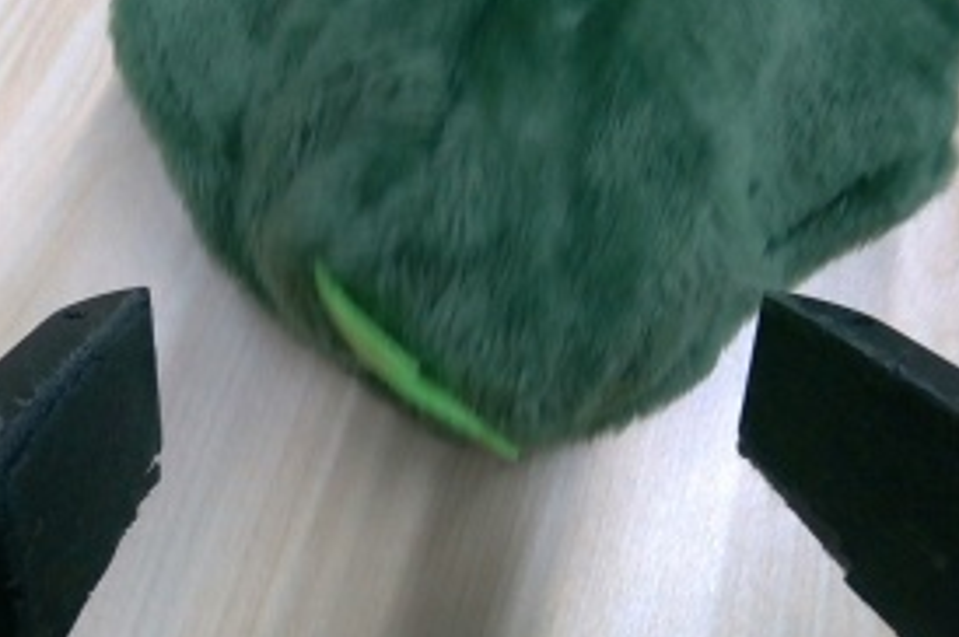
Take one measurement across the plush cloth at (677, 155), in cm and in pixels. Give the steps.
True span ≈ 13.6 cm
Opposite edges: (166, 155), (953, 155)
Span in pixels = 953 - 166 = 787 px
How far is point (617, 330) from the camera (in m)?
0.107
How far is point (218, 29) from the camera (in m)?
0.137
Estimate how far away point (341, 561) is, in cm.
14.6
